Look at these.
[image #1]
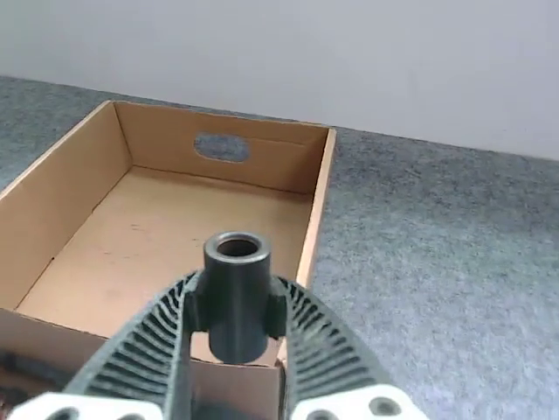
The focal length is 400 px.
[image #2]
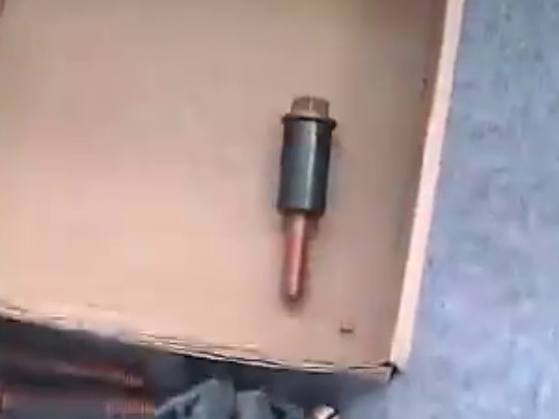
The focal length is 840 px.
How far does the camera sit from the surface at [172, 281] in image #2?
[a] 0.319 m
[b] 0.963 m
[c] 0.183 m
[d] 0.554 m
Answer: [a] 0.319 m
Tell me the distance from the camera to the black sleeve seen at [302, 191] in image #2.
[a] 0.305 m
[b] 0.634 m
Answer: [a] 0.305 m
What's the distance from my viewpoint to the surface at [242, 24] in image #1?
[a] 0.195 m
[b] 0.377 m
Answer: [b] 0.377 m
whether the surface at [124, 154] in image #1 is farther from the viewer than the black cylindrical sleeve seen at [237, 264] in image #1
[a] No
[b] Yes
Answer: [b] Yes
